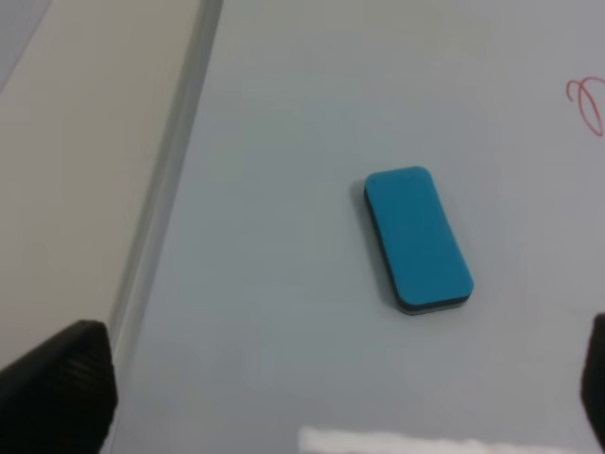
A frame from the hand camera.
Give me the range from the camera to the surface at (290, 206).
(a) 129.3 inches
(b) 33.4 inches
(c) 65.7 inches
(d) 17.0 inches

d

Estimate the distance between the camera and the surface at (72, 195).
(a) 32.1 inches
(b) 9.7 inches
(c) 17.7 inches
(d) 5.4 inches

c

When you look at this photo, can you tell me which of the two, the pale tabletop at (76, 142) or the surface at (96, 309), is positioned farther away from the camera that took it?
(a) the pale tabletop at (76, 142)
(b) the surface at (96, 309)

a

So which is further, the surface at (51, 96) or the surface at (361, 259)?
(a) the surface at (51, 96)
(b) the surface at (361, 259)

a

